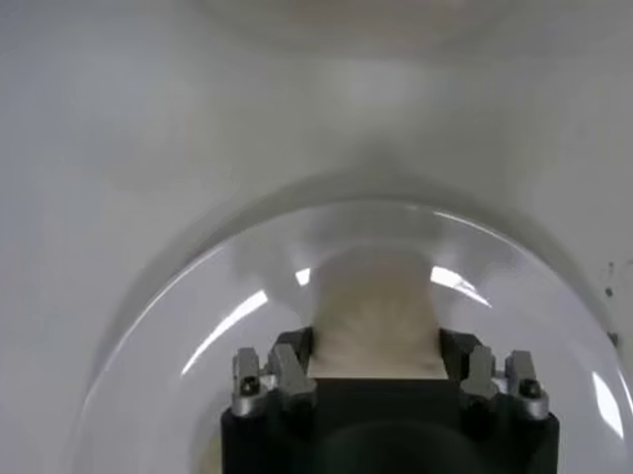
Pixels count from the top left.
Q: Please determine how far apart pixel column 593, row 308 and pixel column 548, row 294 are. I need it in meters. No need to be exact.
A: They're about 0.05 m apart.
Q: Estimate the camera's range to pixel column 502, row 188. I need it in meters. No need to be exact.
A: Somewhere near 0.25 m.
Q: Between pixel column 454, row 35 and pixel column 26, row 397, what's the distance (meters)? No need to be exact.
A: 0.33 m or so.
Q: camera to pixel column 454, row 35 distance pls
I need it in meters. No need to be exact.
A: Around 0.26 m.
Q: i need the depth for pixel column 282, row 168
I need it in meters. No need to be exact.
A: Somewhere near 0.26 m.
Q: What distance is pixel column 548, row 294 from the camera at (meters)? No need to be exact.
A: I'd say 0.23 m.
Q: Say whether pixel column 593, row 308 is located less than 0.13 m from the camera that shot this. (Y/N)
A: N.
